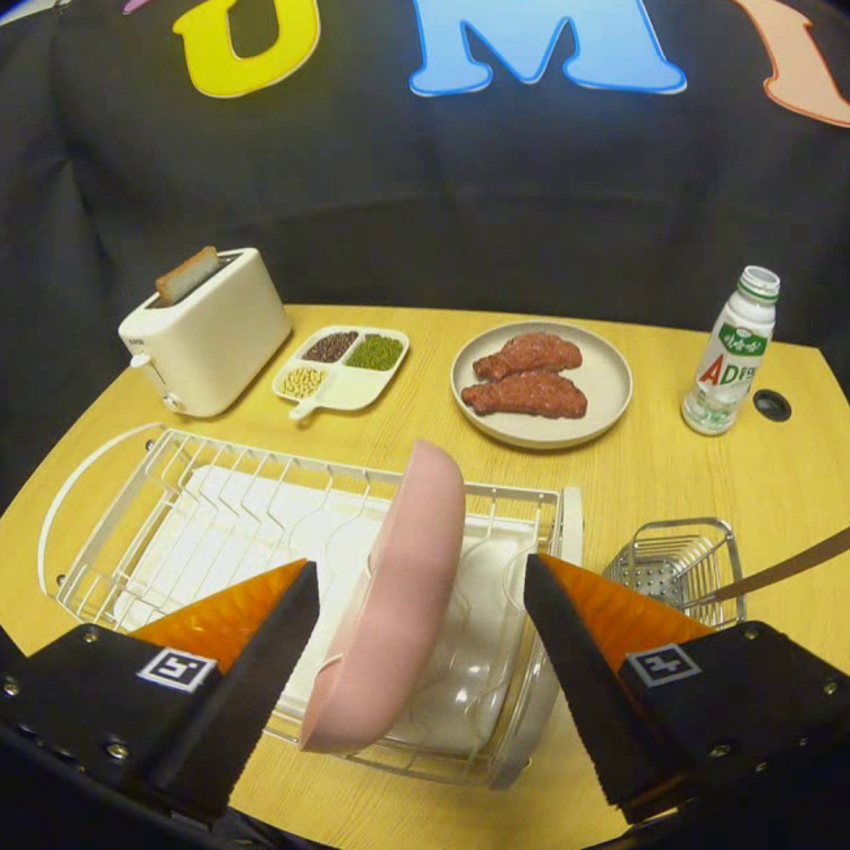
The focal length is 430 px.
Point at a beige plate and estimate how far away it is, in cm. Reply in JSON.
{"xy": [585, 349], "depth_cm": 49.6}
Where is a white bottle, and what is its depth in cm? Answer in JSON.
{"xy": [730, 354], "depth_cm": 30.7}
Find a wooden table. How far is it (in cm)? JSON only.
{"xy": [754, 486], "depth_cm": 31.5}
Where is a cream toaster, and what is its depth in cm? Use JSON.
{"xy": [212, 334], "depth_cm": 46.5}
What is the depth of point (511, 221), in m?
0.535
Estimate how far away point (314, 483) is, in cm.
40.0
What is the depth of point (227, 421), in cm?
50.0
